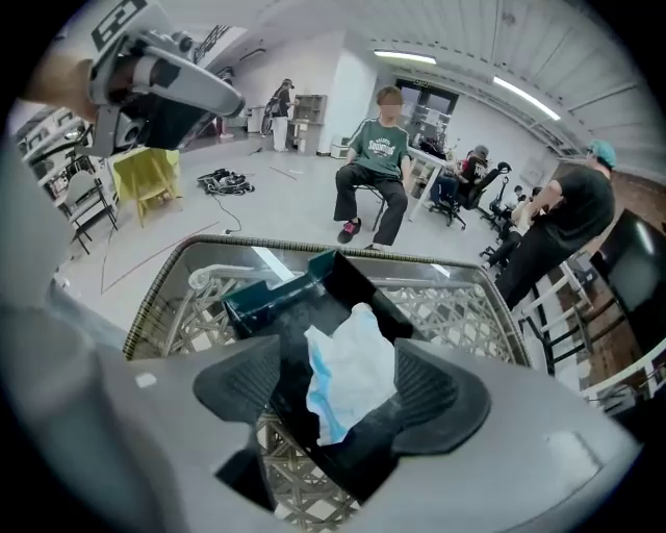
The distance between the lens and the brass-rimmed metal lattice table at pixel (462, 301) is nine inches.
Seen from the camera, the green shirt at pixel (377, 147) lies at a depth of forty-six inches.
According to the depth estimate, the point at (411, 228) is sixty-eight inches from the camera.
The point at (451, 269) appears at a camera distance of eleven inches.
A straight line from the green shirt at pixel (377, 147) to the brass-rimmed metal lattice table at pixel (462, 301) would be fifty-six inches long.
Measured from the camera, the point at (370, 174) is forty-five inches away.
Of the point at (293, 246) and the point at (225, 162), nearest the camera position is the point at (293, 246).
